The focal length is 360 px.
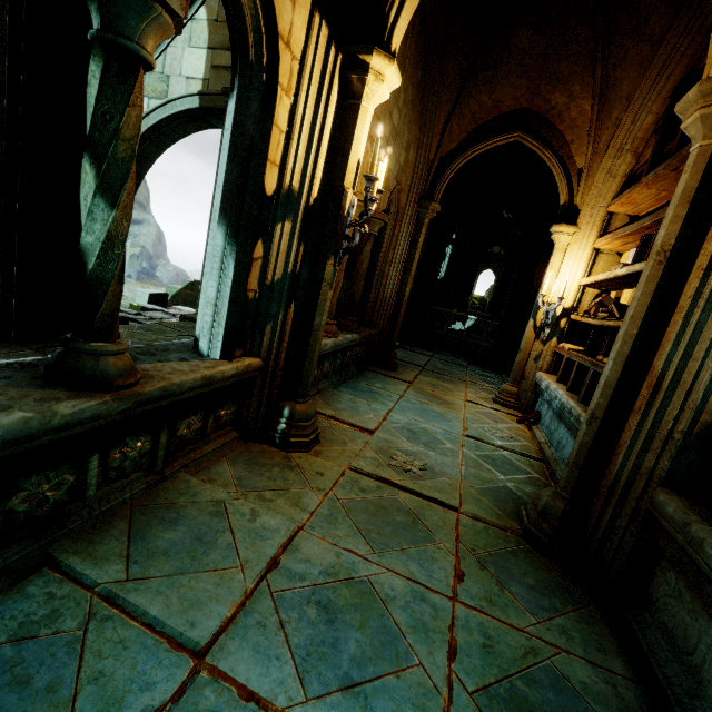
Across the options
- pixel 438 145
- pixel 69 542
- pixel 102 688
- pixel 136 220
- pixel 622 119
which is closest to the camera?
pixel 102 688

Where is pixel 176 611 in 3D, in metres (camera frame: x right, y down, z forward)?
(-0.79, 1.13, 1.57)

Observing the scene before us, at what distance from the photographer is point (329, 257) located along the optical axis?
3.01 meters

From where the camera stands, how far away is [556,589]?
2328 millimetres

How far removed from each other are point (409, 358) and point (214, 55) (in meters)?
7.68

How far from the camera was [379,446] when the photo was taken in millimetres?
3654

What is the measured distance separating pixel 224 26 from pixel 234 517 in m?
9.25

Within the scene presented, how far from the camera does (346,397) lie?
488 centimetres

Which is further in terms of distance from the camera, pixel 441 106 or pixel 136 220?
pixel 136 220

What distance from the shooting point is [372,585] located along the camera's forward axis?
2.01m

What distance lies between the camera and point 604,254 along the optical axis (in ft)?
18.1

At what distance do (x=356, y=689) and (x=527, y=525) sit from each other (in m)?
1.84

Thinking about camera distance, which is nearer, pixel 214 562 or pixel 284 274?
pixel 214 562

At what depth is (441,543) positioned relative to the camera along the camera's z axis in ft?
8.18

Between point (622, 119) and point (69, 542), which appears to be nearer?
point (69, 542)

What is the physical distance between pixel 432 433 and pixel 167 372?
322cm

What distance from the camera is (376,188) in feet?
9.57

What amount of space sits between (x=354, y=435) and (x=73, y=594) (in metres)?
2.66

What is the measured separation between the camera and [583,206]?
18.6 feet

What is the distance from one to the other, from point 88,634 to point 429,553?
1.84 meters

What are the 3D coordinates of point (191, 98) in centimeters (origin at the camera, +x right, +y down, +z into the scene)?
(-348, -545, 754)

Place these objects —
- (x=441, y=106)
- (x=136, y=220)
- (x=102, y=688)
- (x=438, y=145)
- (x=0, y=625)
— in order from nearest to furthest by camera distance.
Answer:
1. (x=102, y=688)
2. (x=0, y=625)
3. (x=441, y=106)
4. (x=438, y=145)
5. (x=136, y=220)

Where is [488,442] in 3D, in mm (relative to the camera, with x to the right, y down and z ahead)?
(1698, 1101, 4547)
